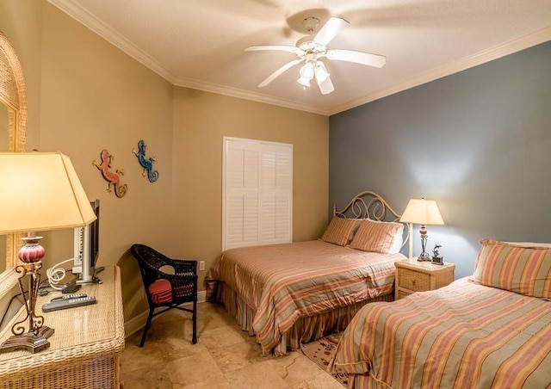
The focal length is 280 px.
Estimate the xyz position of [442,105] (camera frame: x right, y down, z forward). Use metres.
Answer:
(1.85, -0.98, 3.10)

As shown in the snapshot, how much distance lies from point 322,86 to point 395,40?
30.7 inches

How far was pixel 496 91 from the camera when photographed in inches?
106

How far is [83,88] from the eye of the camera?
2217 mm

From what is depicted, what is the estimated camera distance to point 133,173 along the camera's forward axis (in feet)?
9.18

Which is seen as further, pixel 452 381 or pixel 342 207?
pixel 342 207

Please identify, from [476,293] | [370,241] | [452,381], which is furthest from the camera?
[370,241]

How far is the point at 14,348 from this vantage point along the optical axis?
3.15 ft

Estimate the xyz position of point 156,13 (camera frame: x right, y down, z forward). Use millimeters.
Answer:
(-923, -1403, 2176)

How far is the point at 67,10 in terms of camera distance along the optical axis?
2066 millimetres

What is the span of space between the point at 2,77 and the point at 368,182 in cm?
374

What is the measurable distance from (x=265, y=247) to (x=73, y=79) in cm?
259

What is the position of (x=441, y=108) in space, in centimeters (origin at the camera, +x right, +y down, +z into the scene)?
(184, -96, 312)

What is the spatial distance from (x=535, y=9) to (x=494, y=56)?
1.94 feet

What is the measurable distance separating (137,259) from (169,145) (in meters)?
1.42

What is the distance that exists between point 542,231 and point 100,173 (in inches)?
150

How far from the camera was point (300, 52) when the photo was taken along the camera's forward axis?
2322mm

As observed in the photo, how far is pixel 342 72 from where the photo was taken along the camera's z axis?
3205mm

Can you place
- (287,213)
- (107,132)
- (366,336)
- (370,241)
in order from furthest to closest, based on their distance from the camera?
1. (287,213)
2. (370,241)
3. (107,132)
4. (366,336)

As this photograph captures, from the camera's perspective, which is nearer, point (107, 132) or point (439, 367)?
point (439, 367)

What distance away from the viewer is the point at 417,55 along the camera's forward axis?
9.27ft

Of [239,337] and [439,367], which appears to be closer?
[439,367]

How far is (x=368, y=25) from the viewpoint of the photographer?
2.32 metres
